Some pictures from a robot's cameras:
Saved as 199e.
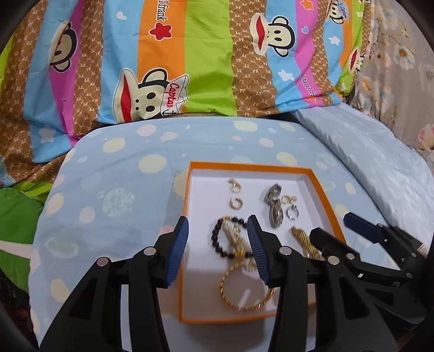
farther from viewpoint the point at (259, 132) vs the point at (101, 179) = point at (259, 132)
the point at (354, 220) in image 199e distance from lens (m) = 0.13
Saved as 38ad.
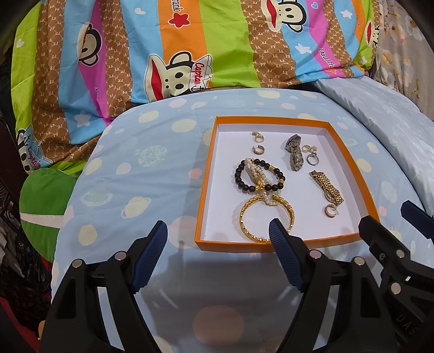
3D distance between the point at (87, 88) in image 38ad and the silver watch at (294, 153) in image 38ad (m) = 0.63
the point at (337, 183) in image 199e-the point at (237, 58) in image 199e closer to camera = point at (337, 183) in image 199e
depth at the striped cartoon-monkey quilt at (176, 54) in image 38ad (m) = 0.39
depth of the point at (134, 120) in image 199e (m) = 0.39
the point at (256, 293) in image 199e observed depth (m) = 0.15
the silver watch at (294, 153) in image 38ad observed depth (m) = 0.22
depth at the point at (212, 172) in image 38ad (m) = 0.22
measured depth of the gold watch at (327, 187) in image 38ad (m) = 0.18
